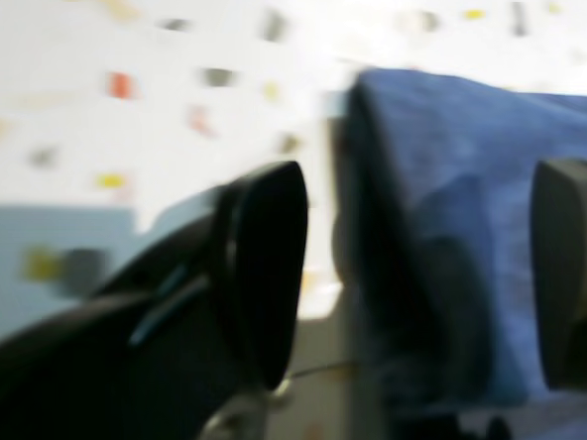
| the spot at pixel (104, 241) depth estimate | 0.163 m |
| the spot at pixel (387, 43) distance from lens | 0.181 m |
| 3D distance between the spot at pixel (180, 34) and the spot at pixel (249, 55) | 0.021 m |
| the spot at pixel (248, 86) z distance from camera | 0.177 m |
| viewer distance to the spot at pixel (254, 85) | 0.177 m |
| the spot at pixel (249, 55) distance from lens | 0.180 m |
